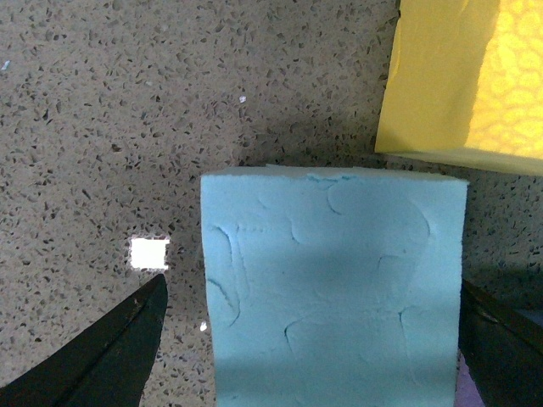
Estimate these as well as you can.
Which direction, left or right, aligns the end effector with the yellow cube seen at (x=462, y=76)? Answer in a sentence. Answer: Measured against the claw, the yellow cube seen at (x=462, y=76) lies right.
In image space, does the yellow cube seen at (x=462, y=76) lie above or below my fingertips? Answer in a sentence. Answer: In the shot, the yellow cube seen at (x=462, y=76) is above the fingertips.
